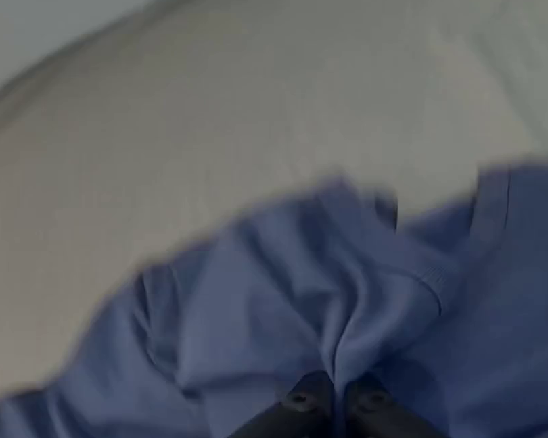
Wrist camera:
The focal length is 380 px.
the spot at pixel (x=80, y=122) vs the spot at pixel (x=346, y=103) depth delta - 185 mm
nearer the camera, the spot at pixel (x=437, y=109) or the spot at pixel (x=159, y=74) - the spot at pixel (x=437, y=109)
measured depth of the spot at pixel (x=415, y=118) - 267 mm
distance camera to the spot at pixel (x=86, y=255) - 289 mm
spatial distance the spot at pixel (x=415, y=118) to the spot at pixel (x=437, y=109) - 20 mm
